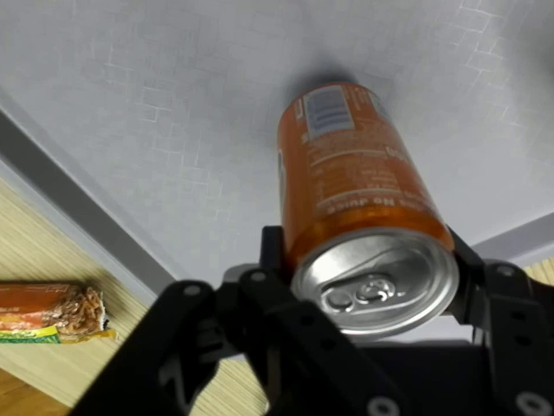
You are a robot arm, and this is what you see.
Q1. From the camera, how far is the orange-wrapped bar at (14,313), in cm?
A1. 27.8 centimetres, roughly.

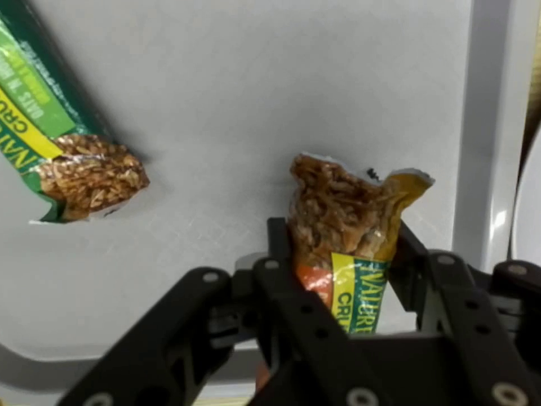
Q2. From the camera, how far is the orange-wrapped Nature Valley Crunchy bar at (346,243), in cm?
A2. 14.2 centimetres, roughly.

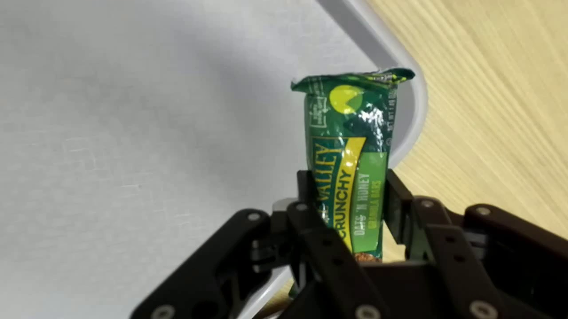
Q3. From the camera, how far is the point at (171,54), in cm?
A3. 22.1 centimetres, roughly.

